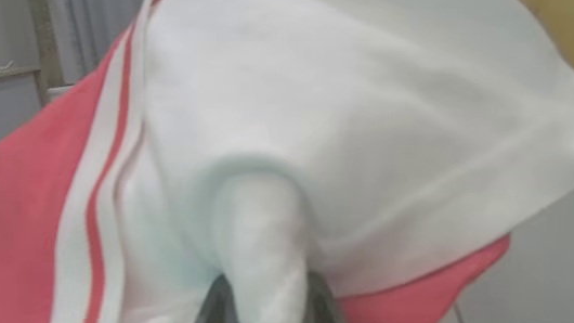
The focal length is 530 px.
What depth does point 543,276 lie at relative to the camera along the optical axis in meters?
0.611

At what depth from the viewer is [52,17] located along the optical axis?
3206 millimetres

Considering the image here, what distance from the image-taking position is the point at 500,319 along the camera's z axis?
65.9cm

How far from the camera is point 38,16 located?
117.01 inches

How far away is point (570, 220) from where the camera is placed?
2.268 ft
